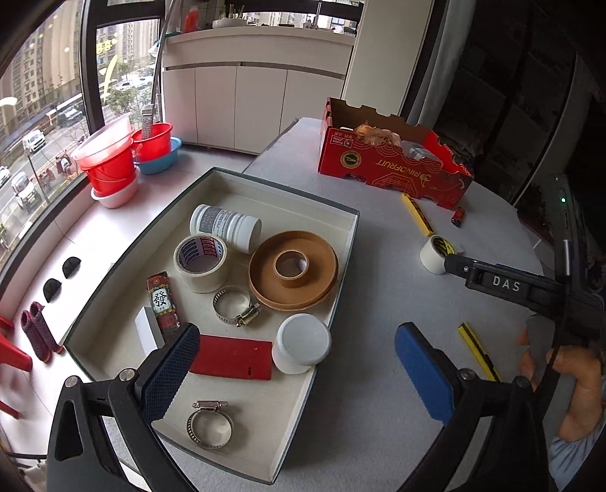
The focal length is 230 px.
- How far does the camera sit from the spot at pixel x=121, y=150? Reply in plain English.
- By my estimate, the spot at pixel x=121, y=150 is 80.4 cm from the camera.
- Of the two, the spot at pixel x=114, y=176 and the grey table seen at x=378, y=416, which one is farther back? Reply in plain English.
- Of the spot at pixel x=114, y=176 and the grey table seen at x=378, y=416, the one farther from the camera is the spot at pixel x=114, y=176.
- Is the spot at pixel x=311, y=319 nearer the camera than the spot at pixel x=406, y=406, or is it the reverse? Reply in plain English.
- Out of the spot at pixel x=311, y=319 and the spot at pixel x=406, y=406, closest to the camera is the spot at pixel x=311, y=319.
- Tell me the distance between the camera and the spot at pixel x=406, y=259. Reply in plain English.
- The estimated depth of the spot at pixel x=406, y=259 from the camera is 28.4 cm.
- Please estimate how far the spot at pixel x=406, y=406 lies from the grey table seen at x=378, y=416. Reply in plain English.
- A string stretched from the spot at pixel x=406, y=406 to the grey table seen at x=378, y=416 would measure 3.1 cm.
- Estimate the real-world distance between the spot at pixel x=406, y=259 and the spot at pixel x=200, y=74. Reply in plain English.
- From the spot at pixel x=406, y=259 to the spot at pixel x=200, y=74 it is 142.2 cm.
